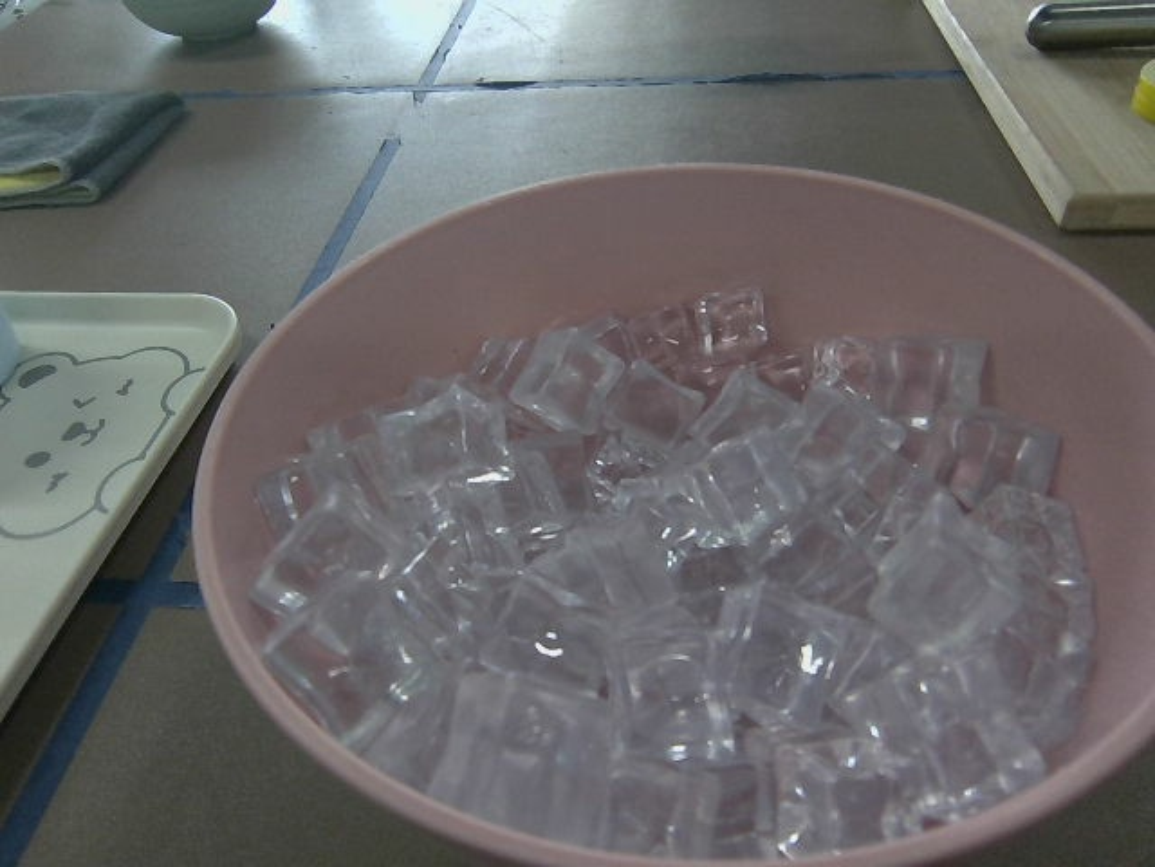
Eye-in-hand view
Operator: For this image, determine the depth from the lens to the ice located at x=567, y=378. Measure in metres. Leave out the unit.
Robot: 0.238
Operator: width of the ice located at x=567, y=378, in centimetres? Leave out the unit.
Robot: 2.5
